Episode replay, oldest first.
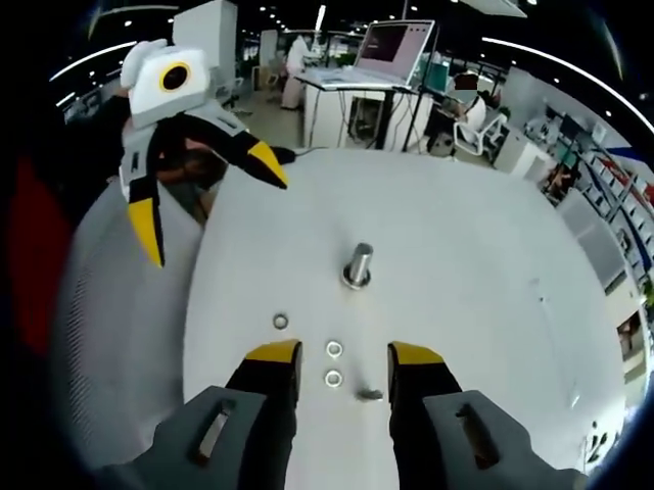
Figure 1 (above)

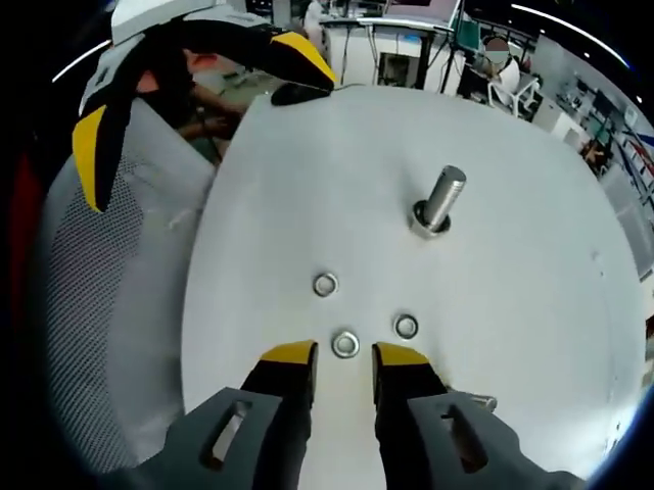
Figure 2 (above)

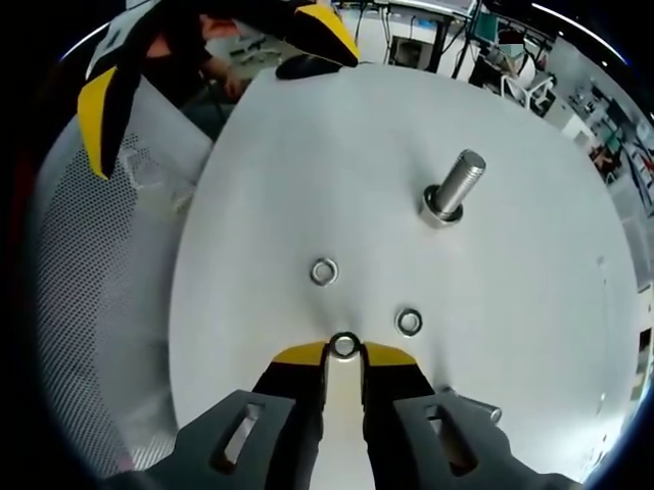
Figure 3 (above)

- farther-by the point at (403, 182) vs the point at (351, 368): 2.2 inches
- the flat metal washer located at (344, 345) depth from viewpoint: 4.9 inches
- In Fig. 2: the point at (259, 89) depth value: 86.6 inches
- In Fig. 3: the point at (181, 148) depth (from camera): 6.6 inches
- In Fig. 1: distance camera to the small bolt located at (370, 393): 6.2 inches
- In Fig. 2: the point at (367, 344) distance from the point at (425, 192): 6.1 inches
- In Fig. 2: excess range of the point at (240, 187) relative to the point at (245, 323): 2.6 inches
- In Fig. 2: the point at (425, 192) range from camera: 8.0 inches
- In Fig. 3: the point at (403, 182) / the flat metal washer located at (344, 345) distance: 5.5 inches
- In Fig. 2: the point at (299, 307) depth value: 5.9 inches
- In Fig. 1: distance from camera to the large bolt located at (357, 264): 9.1 inches
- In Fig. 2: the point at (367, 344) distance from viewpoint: 5.4 inches
